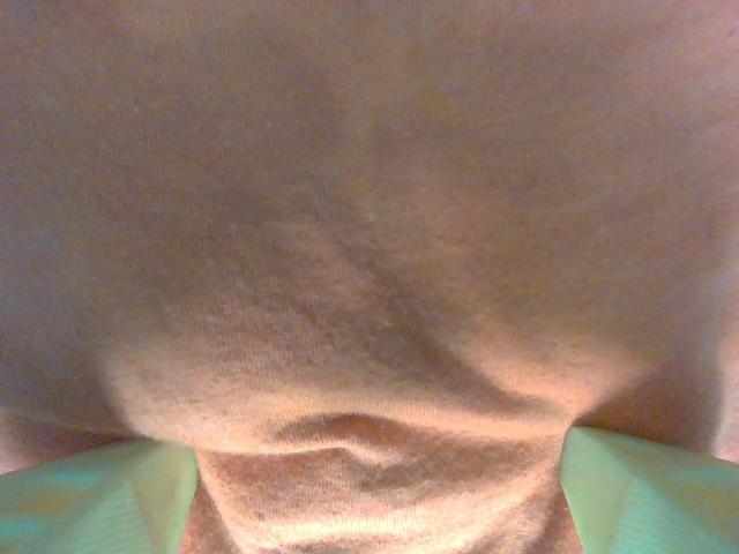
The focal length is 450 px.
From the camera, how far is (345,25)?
0.220 feet

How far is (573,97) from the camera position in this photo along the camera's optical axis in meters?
0.07

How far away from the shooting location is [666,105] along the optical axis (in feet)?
0.23

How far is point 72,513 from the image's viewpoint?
0.06 meters

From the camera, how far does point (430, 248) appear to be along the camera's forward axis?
7.8 cm

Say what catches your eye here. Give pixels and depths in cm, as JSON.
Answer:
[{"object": "orange shirt", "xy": [370, 231], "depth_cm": 7.6}]

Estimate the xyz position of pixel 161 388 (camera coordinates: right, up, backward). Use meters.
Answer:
(-0.037, -0.019, -0.079)

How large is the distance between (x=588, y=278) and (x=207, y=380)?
69mm

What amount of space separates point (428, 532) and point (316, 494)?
0.03m

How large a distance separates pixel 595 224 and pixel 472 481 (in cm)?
5.6

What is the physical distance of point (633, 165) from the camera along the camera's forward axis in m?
0.07

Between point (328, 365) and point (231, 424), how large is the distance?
22 millimetres

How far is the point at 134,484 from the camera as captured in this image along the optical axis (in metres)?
0.07

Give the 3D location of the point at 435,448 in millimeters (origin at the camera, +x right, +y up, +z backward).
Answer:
(13, -33, -90)

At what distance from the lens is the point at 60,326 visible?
0.252 ft
